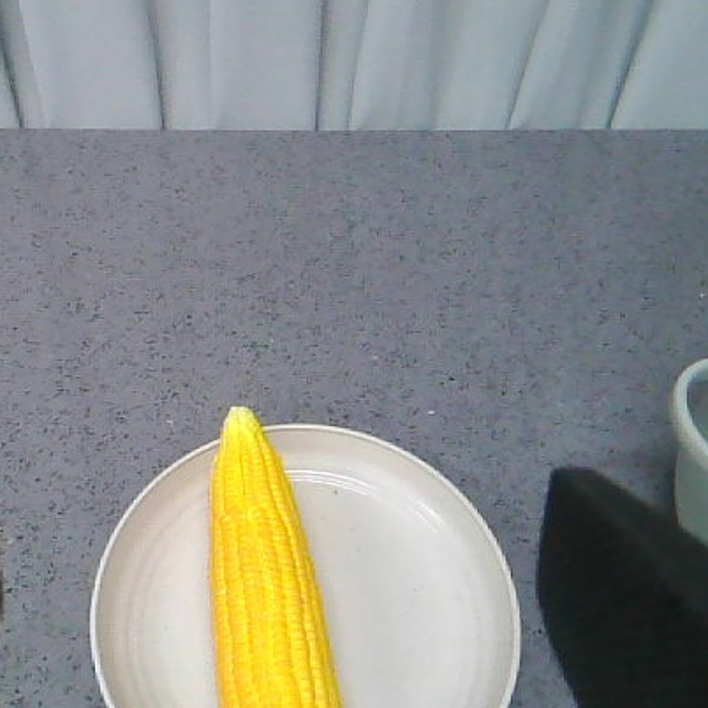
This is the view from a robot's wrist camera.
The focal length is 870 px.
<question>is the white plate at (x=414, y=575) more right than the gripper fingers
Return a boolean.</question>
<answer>True</answer>
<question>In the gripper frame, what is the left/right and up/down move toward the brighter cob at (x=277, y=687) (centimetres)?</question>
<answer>Shift 0.6 cm right and 19.8 cm down.</answer>
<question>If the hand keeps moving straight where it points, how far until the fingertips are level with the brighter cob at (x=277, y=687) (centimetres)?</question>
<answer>17.4 cm from the fingertips.</answer>
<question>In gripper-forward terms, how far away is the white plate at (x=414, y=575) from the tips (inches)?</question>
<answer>10.0 in along the approach axis.</answer>
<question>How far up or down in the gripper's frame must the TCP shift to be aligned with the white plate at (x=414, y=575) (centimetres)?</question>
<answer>Go 20.7 cm down.</answer>
